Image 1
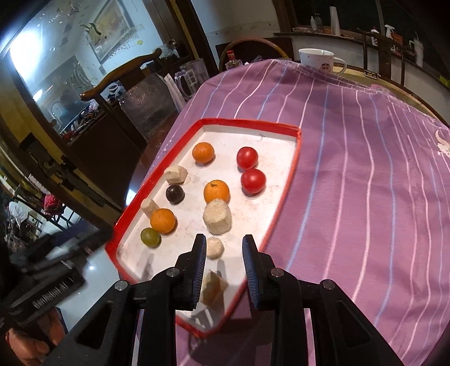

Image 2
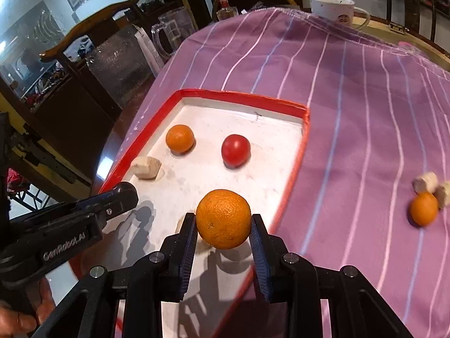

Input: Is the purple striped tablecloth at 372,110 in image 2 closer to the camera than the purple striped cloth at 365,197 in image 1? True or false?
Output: False
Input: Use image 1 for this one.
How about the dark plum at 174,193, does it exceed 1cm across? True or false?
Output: True
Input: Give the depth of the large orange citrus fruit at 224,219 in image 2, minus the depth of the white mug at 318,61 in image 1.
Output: -18.3cm
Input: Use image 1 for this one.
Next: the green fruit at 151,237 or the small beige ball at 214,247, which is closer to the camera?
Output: The small beige ball
